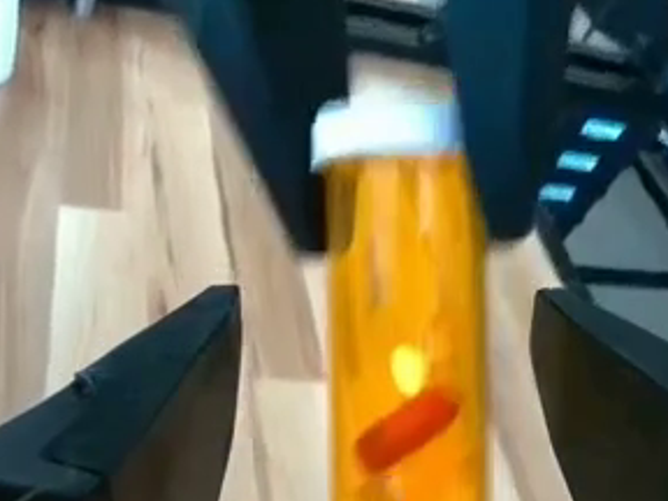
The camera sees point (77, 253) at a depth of 14.9 inches.
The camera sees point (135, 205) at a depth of 16.3 inches.
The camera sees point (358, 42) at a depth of 23.8 inches.
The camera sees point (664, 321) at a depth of 80.0 inches.
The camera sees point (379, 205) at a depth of 3.8 inches.
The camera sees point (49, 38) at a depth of 19.0 inches.
